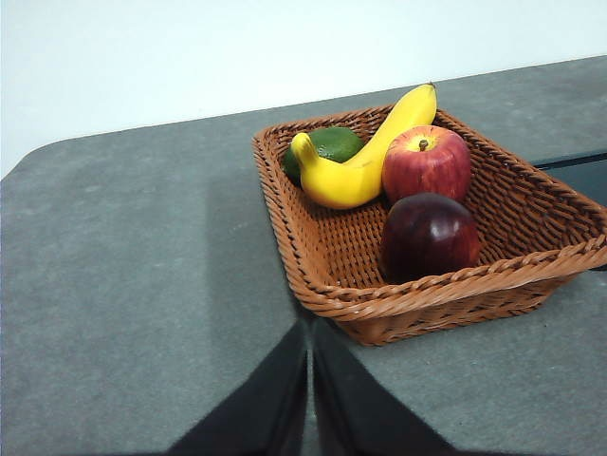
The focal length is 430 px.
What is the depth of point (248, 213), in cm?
42.6
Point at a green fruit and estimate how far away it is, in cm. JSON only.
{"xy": [338, 144], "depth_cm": 40.8}
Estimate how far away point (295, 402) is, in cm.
9.5
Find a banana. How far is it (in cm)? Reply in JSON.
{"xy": [348, 184], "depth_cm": 35.5}
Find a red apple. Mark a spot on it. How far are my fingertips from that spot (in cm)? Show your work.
Where the fingertips would meet: pixel (314, 332), depth ~ 12.3 cm
Red apple: pixel (429, 156), depth ~ 32.6 cm
Ahead = object depth - fingertip depth = 32.6 - 12.3 = 20.3 cm
Right of the fingertips ~ 8.9 cm
Down from the fingertips ~ -8.4 cm
Distance = sqrt(ahead**2 + right**2 + down**2) = sqrt(20.3**2 + 8.9**2 + (-8.4)**2) = 23.7 cm
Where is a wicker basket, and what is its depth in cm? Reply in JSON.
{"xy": [542, 232], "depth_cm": 29.1}
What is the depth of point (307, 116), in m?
0.664
